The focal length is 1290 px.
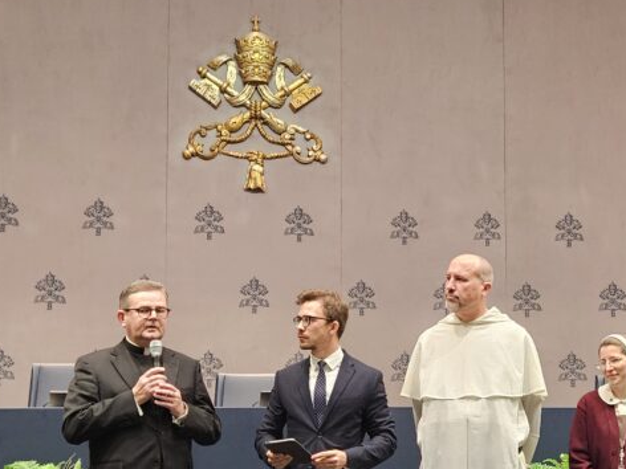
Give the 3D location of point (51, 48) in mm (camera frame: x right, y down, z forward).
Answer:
(-1759, -1253, 8872)

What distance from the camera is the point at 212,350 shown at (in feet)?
28.5

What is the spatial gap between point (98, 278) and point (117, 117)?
112cm

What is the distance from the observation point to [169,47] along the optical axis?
901 centimetres

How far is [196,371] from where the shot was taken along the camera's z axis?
4925 mm

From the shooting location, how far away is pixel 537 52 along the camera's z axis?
362 inches

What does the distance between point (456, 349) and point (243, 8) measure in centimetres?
448

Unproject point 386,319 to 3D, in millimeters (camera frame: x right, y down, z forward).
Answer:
(507, 589, 8831)

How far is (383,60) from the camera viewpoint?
361 inches

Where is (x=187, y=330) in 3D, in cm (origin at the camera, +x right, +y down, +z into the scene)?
(-84, 65, 870)

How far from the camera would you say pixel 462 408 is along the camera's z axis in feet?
17.1

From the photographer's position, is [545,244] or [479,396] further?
[545,244]

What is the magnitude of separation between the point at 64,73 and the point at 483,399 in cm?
469

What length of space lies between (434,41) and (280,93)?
3.83 ft

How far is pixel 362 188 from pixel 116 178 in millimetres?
1685

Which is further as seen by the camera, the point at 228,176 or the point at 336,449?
the point at 228,176

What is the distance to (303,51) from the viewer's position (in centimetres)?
913

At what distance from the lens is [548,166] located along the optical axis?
9.08m

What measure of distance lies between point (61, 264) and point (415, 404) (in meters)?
3.85

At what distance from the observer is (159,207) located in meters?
8.83

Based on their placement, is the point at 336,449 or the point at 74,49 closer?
the point at 336,449
